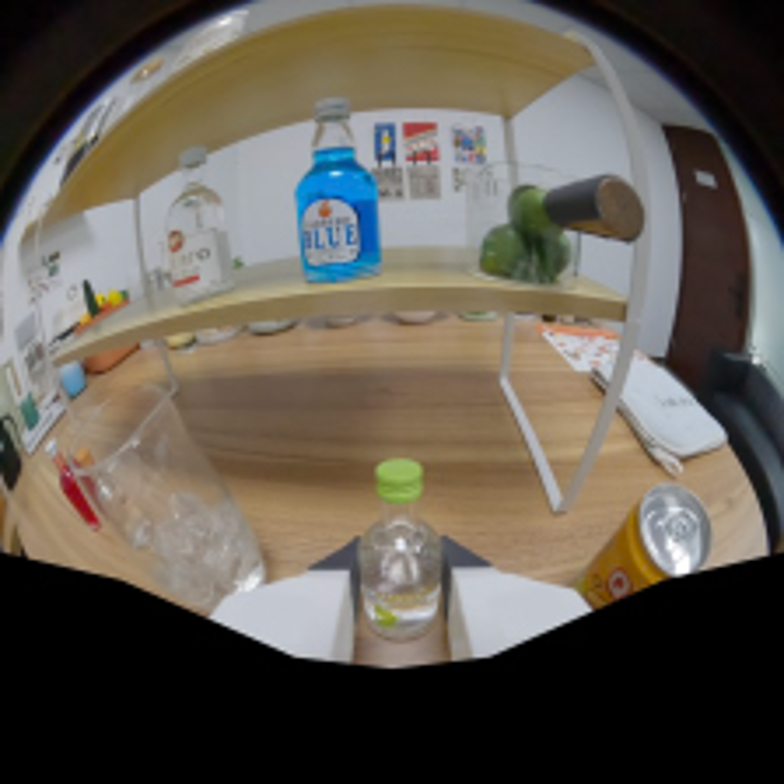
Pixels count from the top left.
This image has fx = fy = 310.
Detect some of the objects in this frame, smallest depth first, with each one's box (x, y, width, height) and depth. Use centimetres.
glass of ice: [63, 385, 203, 227], 8.4 cm
glass of green limes: [469, 164, 112, 123], 10.7 cm
blue liquor bottle: [294, 98, 88, 186], 10.9 cm
clear liquor bottle: [164, 147, 70, 157], 12.9 cm

